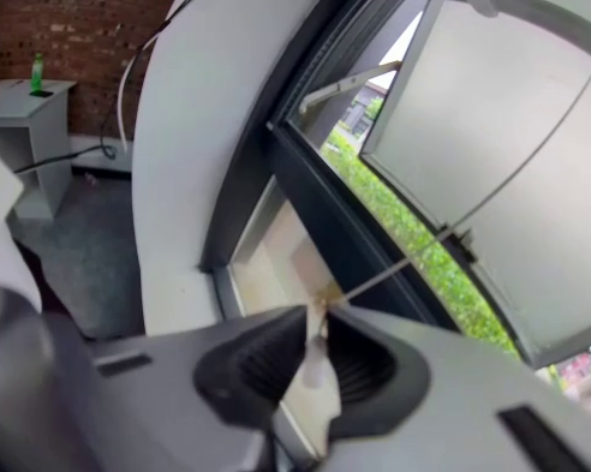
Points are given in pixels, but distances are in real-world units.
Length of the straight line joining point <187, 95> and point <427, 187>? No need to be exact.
24 in
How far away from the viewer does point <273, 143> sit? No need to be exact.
14 in
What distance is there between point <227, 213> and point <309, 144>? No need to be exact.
15 in
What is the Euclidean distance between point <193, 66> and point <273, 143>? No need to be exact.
9 in
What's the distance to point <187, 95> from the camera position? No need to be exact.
11 in
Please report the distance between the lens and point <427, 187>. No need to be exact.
16 in
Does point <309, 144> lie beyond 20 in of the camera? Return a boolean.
false
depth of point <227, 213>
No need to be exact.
23 in
